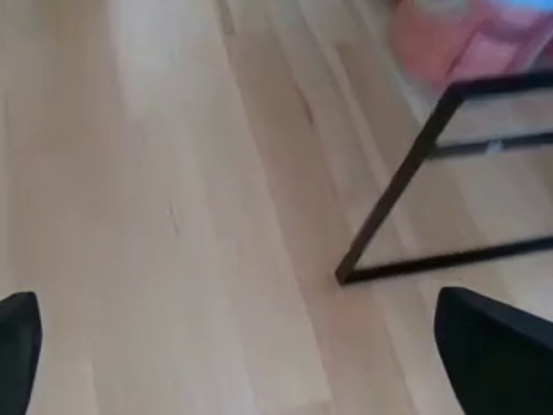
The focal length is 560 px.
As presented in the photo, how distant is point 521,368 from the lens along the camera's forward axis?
8.9cm

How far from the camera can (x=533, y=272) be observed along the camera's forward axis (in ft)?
1.365

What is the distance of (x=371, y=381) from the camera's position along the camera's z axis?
35.1cm

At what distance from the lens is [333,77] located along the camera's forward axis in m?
0.488

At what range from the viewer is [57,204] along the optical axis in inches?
14.77

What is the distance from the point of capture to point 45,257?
352mm

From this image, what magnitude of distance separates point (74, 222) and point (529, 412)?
33.4 cm

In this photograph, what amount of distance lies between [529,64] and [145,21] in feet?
1.097

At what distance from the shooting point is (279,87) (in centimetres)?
47.0

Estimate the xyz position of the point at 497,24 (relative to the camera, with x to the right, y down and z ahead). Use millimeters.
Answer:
(84, -71, 235)

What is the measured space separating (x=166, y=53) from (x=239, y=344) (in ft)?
0.853

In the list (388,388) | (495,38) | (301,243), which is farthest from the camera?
(301,243)

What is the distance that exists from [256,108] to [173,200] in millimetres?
112

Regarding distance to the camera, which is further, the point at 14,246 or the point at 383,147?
the point at 383,147

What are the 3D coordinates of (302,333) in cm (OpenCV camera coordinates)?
(1.5, 8.1, 35.8)

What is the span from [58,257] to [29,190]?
0.060 m

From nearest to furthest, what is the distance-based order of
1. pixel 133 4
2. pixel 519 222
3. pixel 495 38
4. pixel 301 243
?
pixel 495 38 → pixel 301 243 → pixel 519 222 → pixel 133 4

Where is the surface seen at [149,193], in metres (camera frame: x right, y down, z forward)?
(-0.092, -0.010, 0.393)

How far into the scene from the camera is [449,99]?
0.790ft

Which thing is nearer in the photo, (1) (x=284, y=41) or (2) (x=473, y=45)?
(2) (x=473, y=45)

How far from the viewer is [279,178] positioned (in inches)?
16.58

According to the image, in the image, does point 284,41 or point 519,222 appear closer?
point 519,222

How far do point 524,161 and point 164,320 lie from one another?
309 mm
